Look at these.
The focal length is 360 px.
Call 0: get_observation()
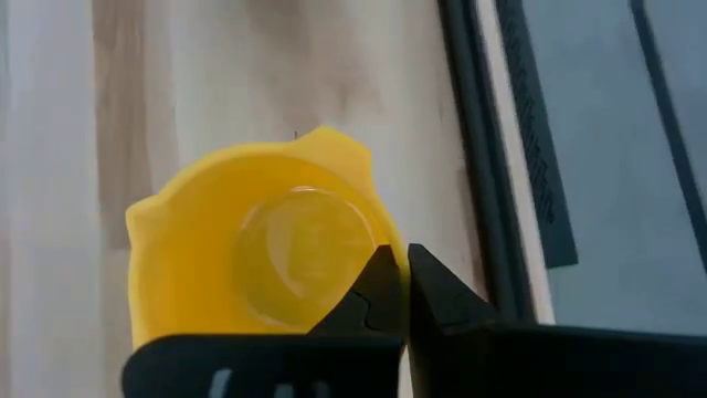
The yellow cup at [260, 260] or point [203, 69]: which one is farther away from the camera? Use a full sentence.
Measured from the camera, the farther of the yellow cup at [260, 260] and point [203, 69] is point [203, 69].
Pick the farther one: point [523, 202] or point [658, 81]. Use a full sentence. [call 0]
Of the two, point [523, 202] and point [658, 81], the farther is point [658, 81].
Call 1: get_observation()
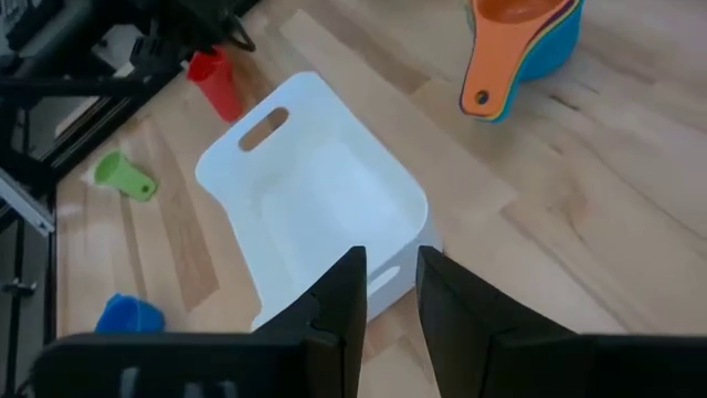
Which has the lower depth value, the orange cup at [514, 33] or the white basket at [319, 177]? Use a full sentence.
Of the white basket at [319, 177] and the orange cup at [514, 33], the one nearer the lens is the orange cup.
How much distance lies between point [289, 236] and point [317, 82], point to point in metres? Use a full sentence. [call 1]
From point [289, 236] to point [317, 82] it is 0.137m.
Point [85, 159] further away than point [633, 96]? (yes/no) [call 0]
No.
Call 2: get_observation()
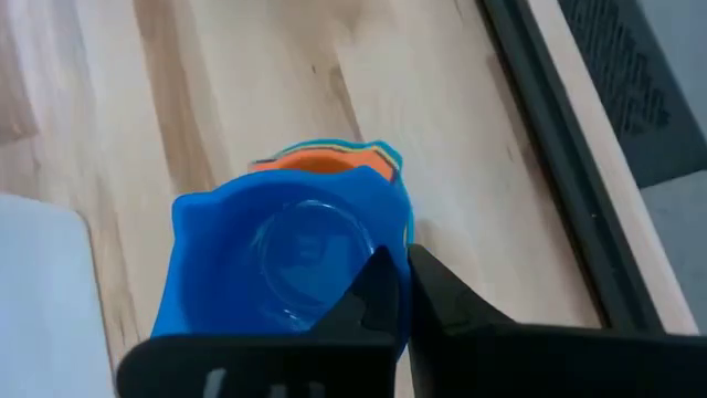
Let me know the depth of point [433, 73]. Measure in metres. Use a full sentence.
The distance from the camera to point [433, 73] comes out to 0.216m.
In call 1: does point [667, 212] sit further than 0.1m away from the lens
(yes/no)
Yes.
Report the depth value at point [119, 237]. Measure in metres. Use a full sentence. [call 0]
The depth of point [119, 237] is 0.189m.
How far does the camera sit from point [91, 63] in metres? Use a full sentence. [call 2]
The image puts point [91, 63] at a depth of 0.250m.
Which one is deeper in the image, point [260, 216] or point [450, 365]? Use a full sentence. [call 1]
Comparing point [260, 216] and point [450, 365], the more distant object is point [260, 216].
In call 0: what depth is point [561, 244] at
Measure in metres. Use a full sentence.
From where the picture was taken, point [561, 244] is about 0.929m away.
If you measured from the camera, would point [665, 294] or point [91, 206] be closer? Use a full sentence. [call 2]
Of point [665, 294] and point [91, 206], the shallower in depth is point [665, 294].
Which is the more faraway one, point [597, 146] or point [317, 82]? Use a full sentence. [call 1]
Between point [597, 146] and point [317, 82], the one lying at greater depth is point [317, 82].
